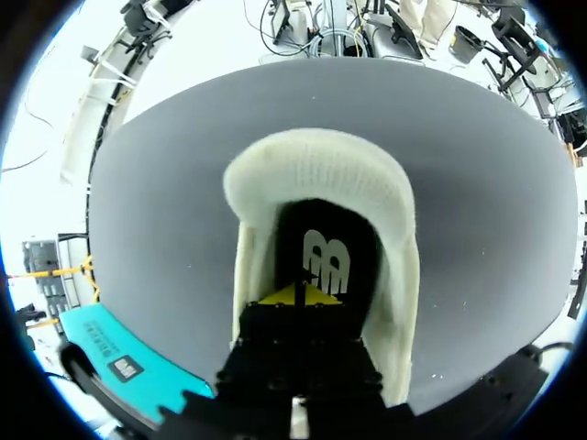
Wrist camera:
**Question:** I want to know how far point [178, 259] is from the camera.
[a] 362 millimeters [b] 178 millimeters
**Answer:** b

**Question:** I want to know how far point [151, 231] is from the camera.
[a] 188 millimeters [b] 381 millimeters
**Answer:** a

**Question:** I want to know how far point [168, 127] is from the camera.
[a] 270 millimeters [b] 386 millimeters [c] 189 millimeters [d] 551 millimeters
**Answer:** c

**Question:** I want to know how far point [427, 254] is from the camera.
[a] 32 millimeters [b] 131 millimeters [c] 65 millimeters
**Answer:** b

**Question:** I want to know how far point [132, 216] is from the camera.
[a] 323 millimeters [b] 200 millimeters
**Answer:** b

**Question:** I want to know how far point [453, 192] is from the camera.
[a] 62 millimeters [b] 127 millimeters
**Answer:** b

